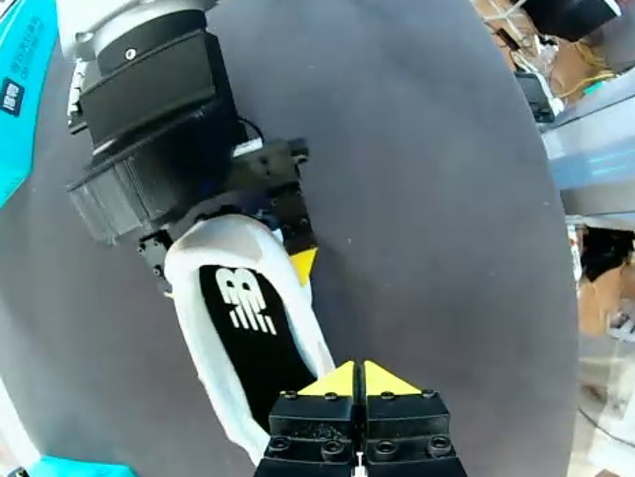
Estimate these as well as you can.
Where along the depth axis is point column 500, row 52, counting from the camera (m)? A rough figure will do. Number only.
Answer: 0.26
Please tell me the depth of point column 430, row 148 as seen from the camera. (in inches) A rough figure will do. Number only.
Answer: 10
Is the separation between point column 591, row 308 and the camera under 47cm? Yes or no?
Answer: No
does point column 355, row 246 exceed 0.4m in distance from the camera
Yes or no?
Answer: No
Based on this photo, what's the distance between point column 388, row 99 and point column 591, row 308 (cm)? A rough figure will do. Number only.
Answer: 170
